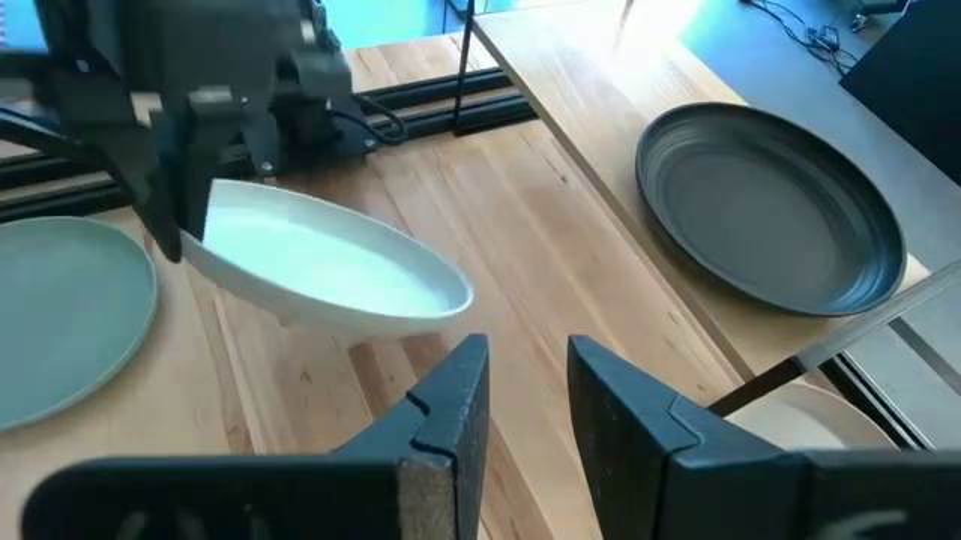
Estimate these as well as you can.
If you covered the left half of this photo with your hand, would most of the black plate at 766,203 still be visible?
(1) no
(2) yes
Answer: (2) yes
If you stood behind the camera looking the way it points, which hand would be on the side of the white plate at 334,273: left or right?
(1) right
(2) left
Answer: (2) left
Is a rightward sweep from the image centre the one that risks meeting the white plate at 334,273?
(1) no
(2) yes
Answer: (1) no
